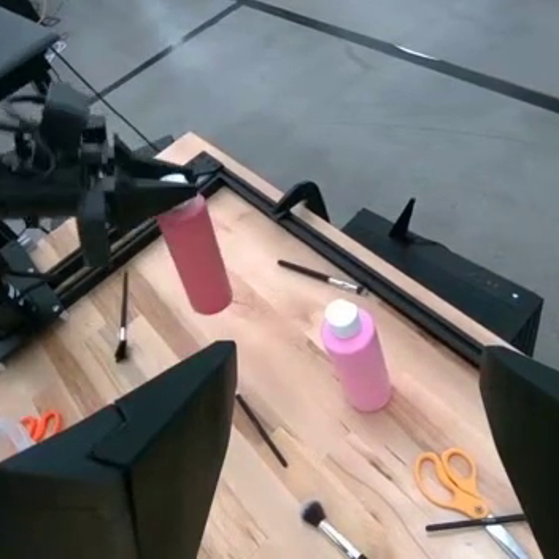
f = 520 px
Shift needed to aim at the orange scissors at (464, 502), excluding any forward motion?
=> 13 cm to the right; 31 cm down.
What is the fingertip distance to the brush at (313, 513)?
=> Roughly 44 cm.
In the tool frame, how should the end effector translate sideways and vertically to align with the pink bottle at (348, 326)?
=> 2 cm to the right; 14 cm down.
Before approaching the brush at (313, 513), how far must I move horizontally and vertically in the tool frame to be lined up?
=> 1 cm to the left; 33 cm down.
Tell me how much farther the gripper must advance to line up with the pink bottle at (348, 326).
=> Roughly 30 cm.
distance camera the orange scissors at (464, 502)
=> Roughly 48 cm.
